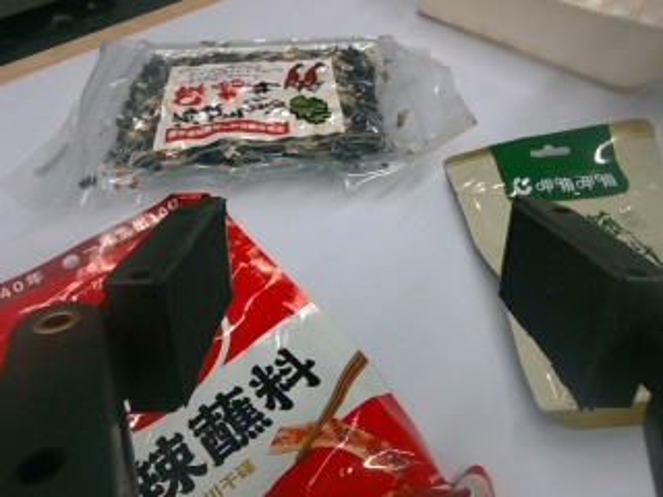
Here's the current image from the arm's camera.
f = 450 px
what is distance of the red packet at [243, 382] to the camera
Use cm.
19.2
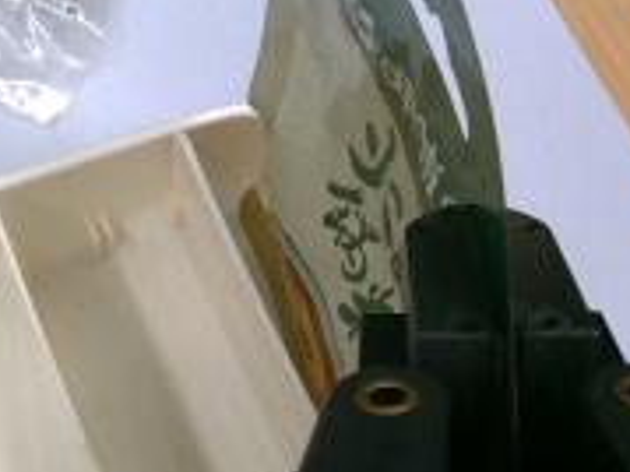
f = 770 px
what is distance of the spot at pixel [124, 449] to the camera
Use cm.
23.2
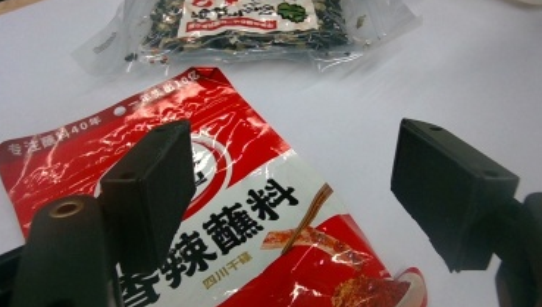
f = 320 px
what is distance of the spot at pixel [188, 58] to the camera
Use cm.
25.3
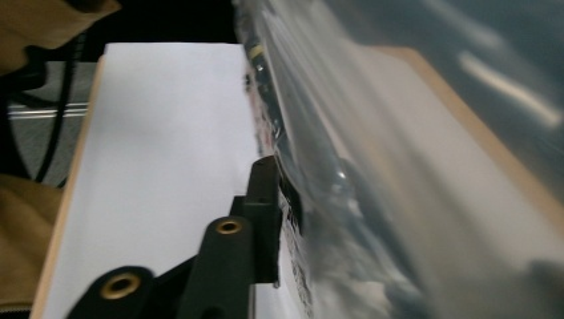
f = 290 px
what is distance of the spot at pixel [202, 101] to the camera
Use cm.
39.1
